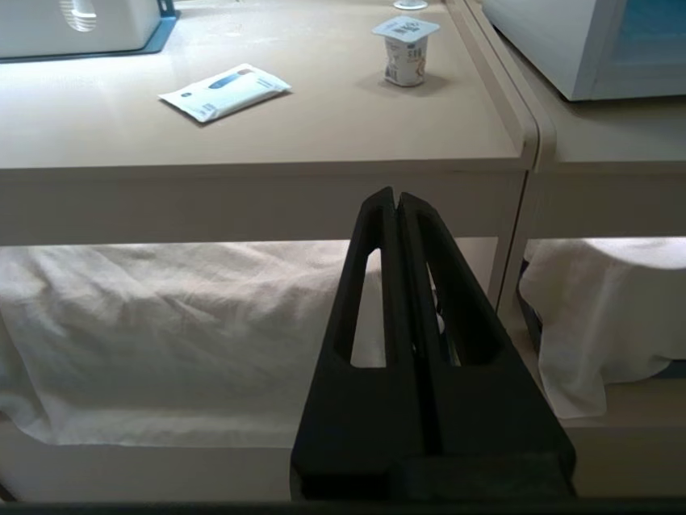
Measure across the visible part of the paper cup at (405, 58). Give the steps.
Physical span ≈ 4.9 cm
Opposite edges: (405, 86), (406, 43)
Apparent span = √((406 − 405)² + (86 − 43)²) = 43 px
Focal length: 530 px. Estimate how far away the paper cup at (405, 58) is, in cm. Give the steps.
Distance from the camera = focal length × physical span ÷ apparent span = 530 × 4.9 ÷ 43 = 60.4 cm
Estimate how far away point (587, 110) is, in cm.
56.0
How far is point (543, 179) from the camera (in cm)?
50.7
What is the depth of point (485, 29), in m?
0.695
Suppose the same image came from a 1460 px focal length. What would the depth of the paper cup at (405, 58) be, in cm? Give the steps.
Distance from the camera = focal length × physical span ÷ apparent span = 1460 × 4.9 ÷ 43 = 166.4 cm
